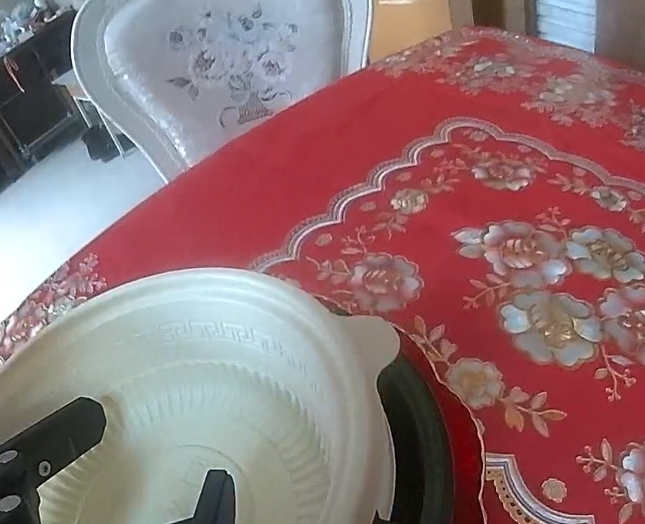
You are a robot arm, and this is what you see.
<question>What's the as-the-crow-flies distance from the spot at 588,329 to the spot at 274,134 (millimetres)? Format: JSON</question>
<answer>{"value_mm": 336}</answer>
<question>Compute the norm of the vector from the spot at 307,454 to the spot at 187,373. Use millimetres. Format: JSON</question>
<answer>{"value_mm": 57}</answer>
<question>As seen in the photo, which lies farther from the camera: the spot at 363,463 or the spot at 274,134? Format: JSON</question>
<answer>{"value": "spot at 274,134"}</answer>
